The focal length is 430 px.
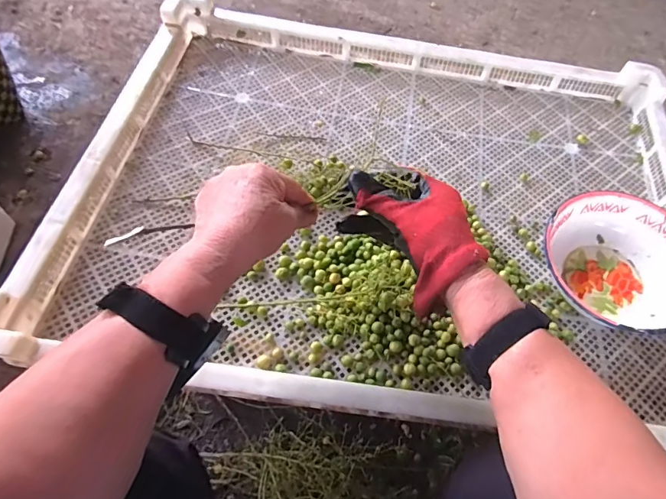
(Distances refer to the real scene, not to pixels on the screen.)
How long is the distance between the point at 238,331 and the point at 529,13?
1.462 metres

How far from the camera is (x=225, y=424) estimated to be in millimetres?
746

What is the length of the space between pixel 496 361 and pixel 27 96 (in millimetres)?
1315

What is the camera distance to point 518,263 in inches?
21.81

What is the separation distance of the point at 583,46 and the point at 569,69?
80.9cm

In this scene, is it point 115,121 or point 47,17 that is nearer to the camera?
point 115,121

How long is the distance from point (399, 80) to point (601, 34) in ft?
3.294

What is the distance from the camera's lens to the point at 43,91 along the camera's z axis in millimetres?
1195

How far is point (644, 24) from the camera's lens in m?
1.371

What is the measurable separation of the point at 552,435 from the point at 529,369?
0.044 meters

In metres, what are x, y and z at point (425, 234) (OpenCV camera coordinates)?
(0.078, -0.012, 0.353)

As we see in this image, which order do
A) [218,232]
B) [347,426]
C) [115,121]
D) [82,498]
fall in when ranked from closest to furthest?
[82,498]
[218,232]
[115,121]
[347,426]

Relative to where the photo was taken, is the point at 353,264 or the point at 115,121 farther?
the point at 115,121

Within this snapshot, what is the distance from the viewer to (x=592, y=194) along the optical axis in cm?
53.4

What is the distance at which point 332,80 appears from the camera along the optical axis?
0.711 metres

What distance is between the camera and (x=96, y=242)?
1.821ft

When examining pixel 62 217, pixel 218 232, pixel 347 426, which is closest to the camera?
pixel 218 232

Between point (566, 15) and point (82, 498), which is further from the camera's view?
point (566, 15)

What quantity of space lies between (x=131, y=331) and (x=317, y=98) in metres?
0.508

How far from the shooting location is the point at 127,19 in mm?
1330

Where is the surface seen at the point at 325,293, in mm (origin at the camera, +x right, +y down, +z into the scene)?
(-7, 53, 523)

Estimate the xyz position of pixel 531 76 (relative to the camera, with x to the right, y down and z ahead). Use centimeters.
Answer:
(33.4, -28.9, 69.4)

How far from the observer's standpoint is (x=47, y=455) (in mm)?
258
